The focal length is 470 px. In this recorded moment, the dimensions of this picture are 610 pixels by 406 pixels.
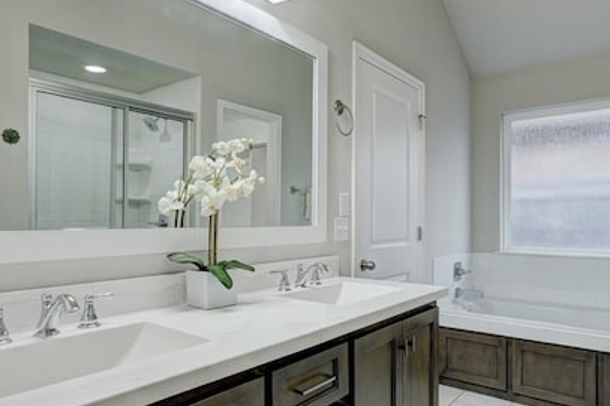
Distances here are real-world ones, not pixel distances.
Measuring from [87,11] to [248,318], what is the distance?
1004 millimetres

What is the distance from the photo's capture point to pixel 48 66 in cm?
130

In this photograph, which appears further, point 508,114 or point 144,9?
point 508,114

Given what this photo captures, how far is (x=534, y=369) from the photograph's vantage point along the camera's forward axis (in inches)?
109

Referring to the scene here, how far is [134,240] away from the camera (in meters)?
1.44

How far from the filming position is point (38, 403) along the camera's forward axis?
71cm

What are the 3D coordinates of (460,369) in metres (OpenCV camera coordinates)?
(1.03, 1.10, 3.04)

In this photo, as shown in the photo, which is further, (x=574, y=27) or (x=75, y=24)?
(x=574, y=27)

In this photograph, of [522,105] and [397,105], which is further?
[522,105]

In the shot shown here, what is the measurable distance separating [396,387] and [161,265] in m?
0.86

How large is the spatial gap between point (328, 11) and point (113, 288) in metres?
1.68

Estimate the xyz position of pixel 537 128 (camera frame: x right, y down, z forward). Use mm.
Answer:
(1890, -604, 3859)

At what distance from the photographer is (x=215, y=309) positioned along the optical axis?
1.42 m

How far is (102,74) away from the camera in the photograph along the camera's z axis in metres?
1.44

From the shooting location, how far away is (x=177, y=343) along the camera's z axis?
1.17 metres

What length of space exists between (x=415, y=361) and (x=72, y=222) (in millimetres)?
1202

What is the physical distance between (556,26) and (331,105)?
7.20 ft

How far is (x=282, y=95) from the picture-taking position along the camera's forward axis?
2.08 meters

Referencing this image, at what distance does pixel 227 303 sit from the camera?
1.46 meters

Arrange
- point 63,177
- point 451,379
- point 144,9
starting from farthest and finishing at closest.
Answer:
point 451,379
point 144,9
point 63,177

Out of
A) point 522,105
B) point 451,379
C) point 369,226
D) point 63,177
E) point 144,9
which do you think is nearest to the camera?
point 63,177

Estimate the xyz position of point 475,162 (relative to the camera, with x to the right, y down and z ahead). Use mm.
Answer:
(1469, -342, 4064)

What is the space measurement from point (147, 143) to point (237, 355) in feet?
2.82
